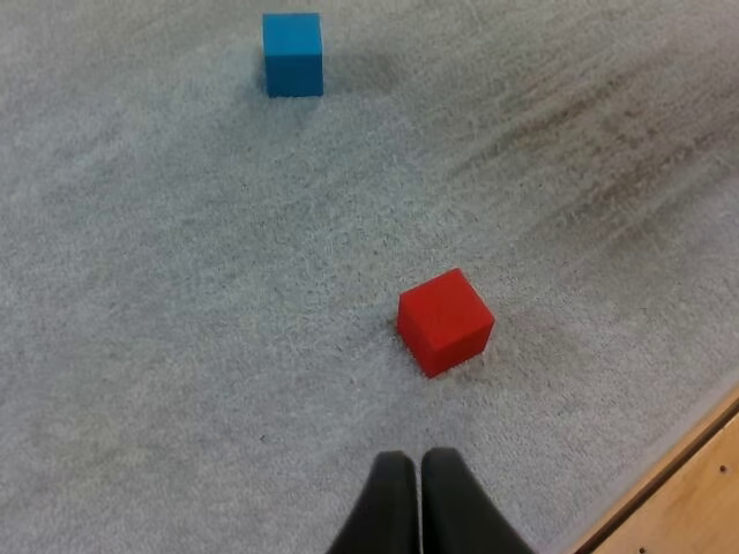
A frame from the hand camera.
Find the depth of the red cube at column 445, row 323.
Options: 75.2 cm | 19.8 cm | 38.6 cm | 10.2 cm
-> 38.6 cm
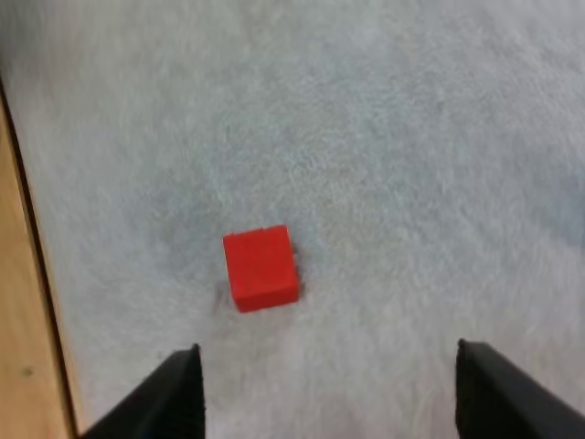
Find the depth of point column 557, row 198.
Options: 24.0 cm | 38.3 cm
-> 38.3 cm
